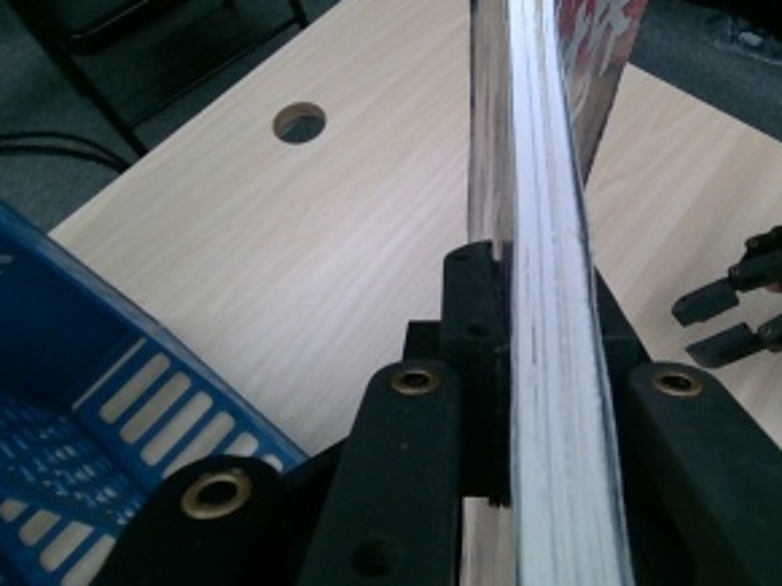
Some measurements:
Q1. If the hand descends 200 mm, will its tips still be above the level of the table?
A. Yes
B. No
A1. A

